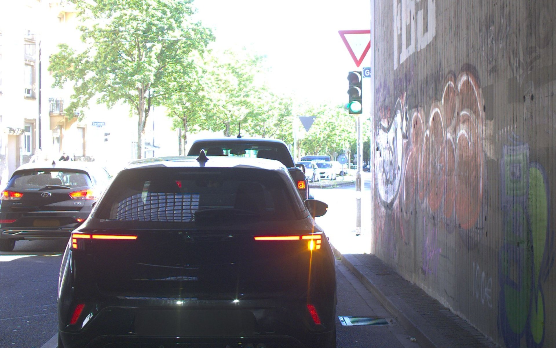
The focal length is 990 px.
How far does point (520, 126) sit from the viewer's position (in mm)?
7041

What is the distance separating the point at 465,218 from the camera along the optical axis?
8957 millimetres

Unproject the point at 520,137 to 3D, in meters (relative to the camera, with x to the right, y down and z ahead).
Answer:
(1.74, -0.23, 7.03)

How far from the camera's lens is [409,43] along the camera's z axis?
39.9ft

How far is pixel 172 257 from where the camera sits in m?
5.82

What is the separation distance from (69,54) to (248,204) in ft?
166

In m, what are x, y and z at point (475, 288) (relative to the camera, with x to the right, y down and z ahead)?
(1.72, 1.01, 8.56)

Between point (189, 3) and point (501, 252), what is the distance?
47.8 m

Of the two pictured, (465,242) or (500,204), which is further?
(465,242)

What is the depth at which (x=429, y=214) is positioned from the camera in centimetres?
1084

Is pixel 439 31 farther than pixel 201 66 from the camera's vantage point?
No

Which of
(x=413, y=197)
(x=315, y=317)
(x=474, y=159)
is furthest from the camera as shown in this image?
(x=413, y=197)

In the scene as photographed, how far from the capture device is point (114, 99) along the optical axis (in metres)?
60.2

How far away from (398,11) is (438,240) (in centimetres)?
397

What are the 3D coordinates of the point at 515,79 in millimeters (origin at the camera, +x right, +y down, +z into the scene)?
(1715, -645, 7125)

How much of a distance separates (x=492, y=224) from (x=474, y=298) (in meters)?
0.97

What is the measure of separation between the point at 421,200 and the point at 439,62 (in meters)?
1.92

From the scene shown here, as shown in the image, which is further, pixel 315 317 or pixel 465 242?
pixel 465 242

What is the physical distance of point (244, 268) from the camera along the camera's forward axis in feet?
19.1

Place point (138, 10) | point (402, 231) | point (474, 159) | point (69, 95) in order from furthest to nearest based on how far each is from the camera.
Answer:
point (69, 95) > point (138, 10) > point (402, 231) > point (474, 159)

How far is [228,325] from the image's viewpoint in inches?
226

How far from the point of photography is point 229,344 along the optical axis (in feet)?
18.9

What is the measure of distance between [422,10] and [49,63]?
168 ft
